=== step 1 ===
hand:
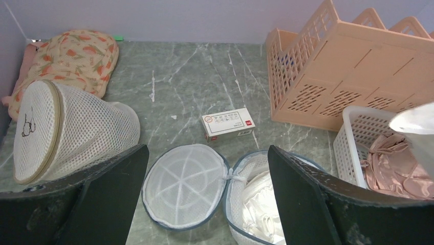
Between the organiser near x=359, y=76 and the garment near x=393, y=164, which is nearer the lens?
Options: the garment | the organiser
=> the organiser
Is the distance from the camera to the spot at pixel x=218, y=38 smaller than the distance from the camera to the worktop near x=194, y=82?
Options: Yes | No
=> No
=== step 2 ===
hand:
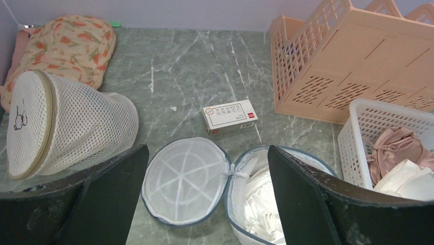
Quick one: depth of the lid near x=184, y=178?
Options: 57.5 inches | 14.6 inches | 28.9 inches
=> 14.6 inches
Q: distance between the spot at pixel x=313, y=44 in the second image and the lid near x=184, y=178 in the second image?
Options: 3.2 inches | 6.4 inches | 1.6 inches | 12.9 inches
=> 12.9 inches
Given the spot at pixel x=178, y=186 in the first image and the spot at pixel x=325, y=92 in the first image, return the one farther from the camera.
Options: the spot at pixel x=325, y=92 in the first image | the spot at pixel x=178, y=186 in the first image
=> the spot at pixel x=325, y=92 in the first image
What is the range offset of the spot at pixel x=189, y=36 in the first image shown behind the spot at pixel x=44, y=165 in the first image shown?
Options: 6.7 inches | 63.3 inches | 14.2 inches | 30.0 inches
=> 14.2 inches
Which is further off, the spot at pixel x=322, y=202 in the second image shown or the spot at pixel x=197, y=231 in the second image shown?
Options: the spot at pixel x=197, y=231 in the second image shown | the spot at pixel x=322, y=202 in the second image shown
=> the spot at pixel x=197, y=231 in the second image shown
